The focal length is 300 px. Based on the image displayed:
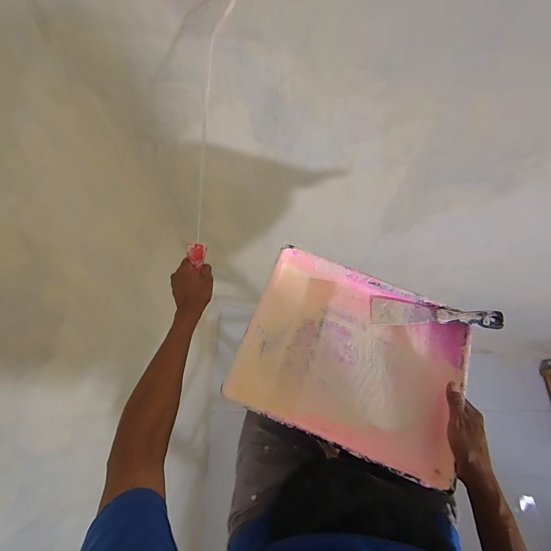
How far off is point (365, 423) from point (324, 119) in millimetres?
659

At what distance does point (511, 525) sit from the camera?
0.359 metres

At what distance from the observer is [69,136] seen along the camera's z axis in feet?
2.260

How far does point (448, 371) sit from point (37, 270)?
80.9cm

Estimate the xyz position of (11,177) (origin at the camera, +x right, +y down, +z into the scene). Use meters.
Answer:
(-0.484, -0.179, 0.548)

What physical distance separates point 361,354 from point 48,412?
0.674 meters

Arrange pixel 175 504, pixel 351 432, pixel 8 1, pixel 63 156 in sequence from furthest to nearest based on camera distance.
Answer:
1. pixel 175 504
2. pixel 63 156
3. pixel 8 1
4. pixel 351 432

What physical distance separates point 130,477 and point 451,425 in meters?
0.424

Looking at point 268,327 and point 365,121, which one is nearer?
point 268,327

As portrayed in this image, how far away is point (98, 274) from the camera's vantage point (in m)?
0.819

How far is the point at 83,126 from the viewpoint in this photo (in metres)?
0.726

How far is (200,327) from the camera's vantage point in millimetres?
1856

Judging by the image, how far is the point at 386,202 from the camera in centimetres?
94.1

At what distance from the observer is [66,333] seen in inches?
27.41

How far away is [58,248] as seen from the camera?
0.677 m

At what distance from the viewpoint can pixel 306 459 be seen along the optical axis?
1.428 feet

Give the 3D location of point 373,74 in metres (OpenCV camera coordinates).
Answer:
(0.195, -0.400, 0.592)

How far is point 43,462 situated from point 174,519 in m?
1.195

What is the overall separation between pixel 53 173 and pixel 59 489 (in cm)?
70.5

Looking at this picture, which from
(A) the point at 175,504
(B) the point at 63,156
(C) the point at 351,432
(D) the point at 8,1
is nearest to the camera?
(C) the point at 351,432

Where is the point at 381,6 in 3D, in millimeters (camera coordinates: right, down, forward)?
(180, -458, 508)
